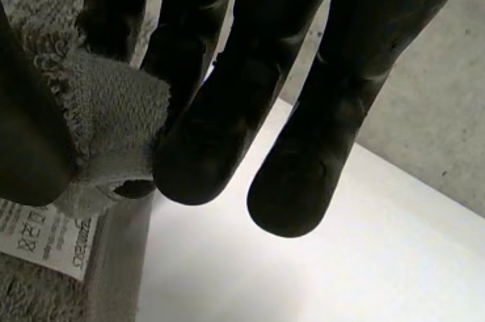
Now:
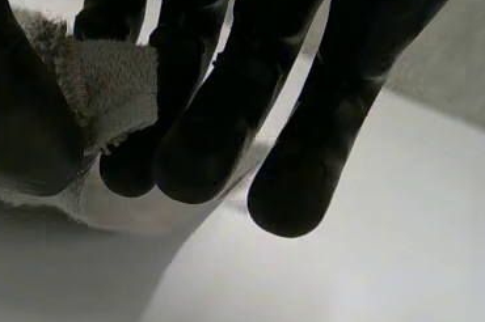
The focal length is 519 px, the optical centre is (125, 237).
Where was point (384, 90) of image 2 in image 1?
[452, 200]
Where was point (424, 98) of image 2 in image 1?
out of view
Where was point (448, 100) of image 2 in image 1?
out of view
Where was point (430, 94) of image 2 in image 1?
out of view
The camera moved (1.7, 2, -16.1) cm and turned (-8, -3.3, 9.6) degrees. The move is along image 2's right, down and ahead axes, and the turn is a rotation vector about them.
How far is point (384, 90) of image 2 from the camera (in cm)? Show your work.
Same point in image 1: (452, 200)
Lens distortion: too large to triangulate
Depth ≈ 64.5 cm
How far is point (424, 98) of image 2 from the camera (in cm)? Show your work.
Same point in image 1: out of view, so can't triangulate
Depth ≈ 64.4 cm
